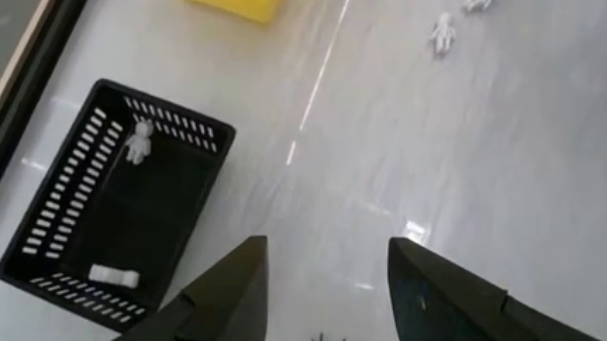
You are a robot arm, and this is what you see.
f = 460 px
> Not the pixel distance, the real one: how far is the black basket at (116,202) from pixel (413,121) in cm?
~25 cm
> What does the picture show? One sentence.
A robot gripper's dark jaws hover over a shiny pale surface with a black slotted basket holding two small white objects, a couple of small whitish figures at the top right, and part of a yellow object at the top edge.
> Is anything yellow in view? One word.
Yes
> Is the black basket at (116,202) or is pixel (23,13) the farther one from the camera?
My answer is pixel (23,13).
